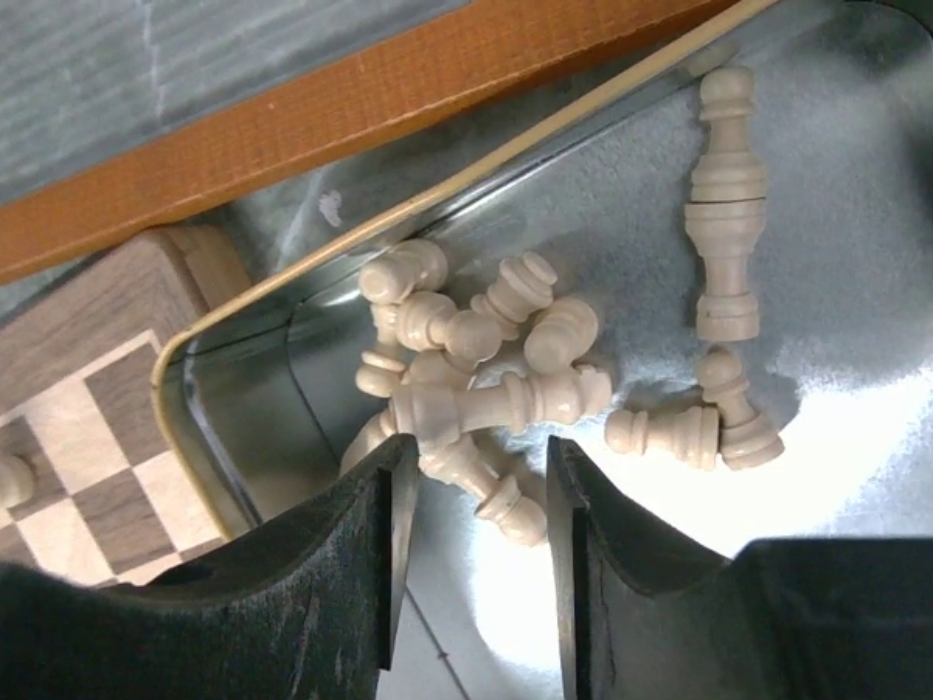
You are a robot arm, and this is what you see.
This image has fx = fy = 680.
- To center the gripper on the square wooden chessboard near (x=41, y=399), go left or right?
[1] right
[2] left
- [2]
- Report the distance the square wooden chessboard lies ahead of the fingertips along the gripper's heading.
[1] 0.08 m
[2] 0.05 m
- [2]
